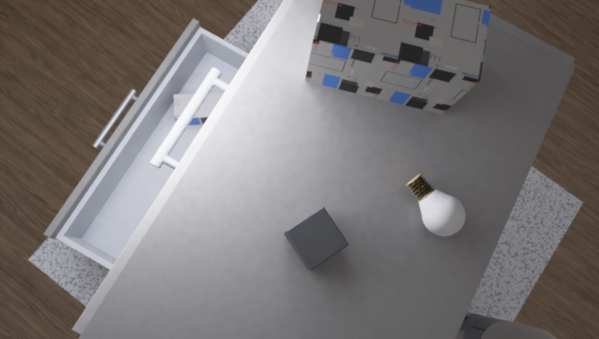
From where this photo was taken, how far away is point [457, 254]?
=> Maybe 15 in.
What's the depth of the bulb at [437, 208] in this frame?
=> Estimated at 14 in.
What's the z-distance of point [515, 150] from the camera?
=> Around 16 in.
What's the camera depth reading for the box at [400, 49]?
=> Roughly 13 in.
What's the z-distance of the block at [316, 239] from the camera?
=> Roughly 13 in from the viewpoint.
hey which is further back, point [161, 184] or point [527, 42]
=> Point [161, 184] sits farther back.
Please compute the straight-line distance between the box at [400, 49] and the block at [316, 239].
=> Somewhere around 6 in.
